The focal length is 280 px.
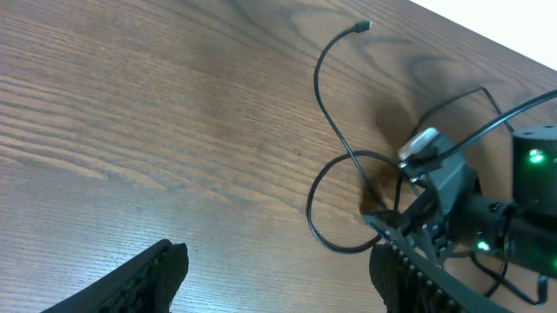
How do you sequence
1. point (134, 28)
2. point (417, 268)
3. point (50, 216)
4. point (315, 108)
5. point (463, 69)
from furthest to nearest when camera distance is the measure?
point (463, 69)
point (315, 108)
point (134, 28)
point (50, 216)
point (417, 268)

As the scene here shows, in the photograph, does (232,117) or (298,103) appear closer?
(232,117)

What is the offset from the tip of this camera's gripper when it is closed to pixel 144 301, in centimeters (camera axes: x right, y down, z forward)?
(-3.7, 0.7, -1.7)

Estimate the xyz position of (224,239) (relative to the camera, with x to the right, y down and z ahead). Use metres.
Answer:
(-0.065, 0.097, 0.330)

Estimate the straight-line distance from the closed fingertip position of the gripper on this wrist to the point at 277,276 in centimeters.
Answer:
27.7

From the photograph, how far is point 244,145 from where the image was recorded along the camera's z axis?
34.4cm

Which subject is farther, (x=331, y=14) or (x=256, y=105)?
(x=331, y=14)

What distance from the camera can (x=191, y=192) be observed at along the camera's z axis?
1.057 ft

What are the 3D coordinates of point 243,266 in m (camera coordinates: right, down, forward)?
(-0.044, 0.130, 0.335)

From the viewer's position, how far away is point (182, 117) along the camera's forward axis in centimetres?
32.3

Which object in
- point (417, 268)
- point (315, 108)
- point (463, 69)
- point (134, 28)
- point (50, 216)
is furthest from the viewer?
point (463, 69)

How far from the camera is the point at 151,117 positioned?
314 millimetres

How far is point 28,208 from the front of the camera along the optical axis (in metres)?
0.274

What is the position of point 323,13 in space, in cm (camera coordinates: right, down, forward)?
(5.9, -19.8, 38.9)

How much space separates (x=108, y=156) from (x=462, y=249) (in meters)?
0.514

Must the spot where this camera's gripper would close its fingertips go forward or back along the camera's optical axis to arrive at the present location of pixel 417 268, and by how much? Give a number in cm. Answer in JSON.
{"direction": "back", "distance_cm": 2.0}

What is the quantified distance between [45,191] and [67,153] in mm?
42

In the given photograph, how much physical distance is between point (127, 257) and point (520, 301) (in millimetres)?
612

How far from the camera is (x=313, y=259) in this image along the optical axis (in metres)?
0.363

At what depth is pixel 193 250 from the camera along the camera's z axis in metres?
0.319

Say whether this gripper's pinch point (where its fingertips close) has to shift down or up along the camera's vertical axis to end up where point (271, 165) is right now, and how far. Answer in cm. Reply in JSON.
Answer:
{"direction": "up", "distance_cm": 2.3}

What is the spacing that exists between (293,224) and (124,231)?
0.629 ft

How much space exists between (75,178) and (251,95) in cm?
21.0

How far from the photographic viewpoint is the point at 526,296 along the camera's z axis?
0.481 m

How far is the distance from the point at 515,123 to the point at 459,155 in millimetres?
320

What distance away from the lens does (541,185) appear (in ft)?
0.758

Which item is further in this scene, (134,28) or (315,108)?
(315,108)
